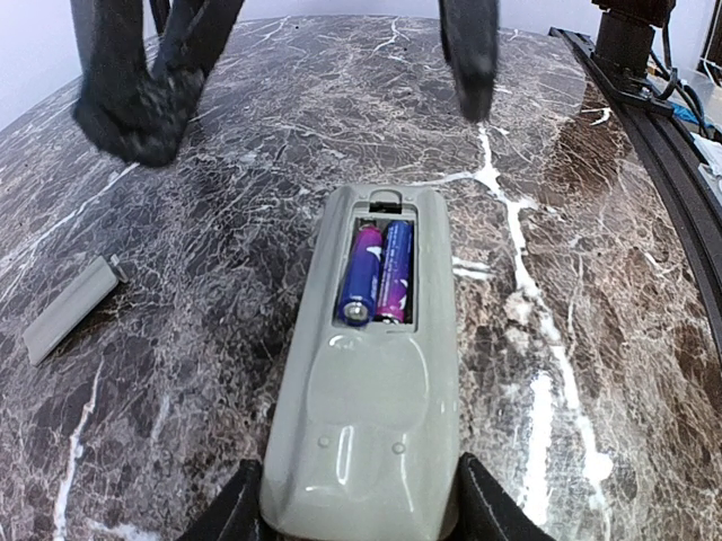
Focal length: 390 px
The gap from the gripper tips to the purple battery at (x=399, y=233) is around 7.8 cm.
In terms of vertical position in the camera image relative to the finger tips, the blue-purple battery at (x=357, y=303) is further up.
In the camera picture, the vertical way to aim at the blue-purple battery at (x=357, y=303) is up.
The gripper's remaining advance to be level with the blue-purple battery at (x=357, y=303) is 3.2 cm.
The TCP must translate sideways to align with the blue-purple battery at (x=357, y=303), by 0.1 cm to the left.
